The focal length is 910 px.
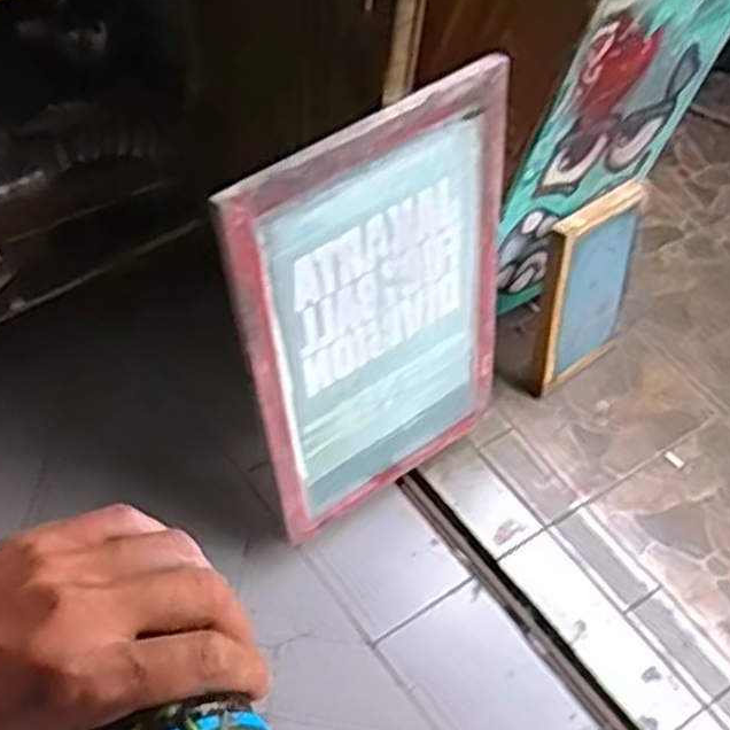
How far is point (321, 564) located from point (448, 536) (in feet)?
0.797

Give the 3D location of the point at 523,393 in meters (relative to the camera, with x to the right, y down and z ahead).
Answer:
(0.315, 0.066, 1.887)

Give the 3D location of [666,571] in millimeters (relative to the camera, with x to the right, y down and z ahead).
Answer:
(543, 380, 1668)

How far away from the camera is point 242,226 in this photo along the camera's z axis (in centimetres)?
116.8

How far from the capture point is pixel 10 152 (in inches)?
56.35

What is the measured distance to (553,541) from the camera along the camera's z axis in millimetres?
1679

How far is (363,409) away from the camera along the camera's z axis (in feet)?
4.915

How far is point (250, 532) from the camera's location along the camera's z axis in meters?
1.687

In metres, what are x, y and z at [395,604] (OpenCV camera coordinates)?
(0.053, 0.424, 1.570)

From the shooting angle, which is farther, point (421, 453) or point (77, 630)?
point (421, 453)

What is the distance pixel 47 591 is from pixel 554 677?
138.3cm

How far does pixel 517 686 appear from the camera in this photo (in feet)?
4.901

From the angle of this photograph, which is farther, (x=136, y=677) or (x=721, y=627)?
(x=721, y=627)

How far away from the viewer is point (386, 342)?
4.770 feet

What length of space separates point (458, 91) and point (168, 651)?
1126 millimetres

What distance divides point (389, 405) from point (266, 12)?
0.633m

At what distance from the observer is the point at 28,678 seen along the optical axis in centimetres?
26.5

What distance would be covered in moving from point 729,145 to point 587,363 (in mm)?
933

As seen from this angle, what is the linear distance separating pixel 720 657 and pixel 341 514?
69.7 centimetres

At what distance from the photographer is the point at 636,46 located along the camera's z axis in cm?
144.3

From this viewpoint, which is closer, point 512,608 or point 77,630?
point 77,630
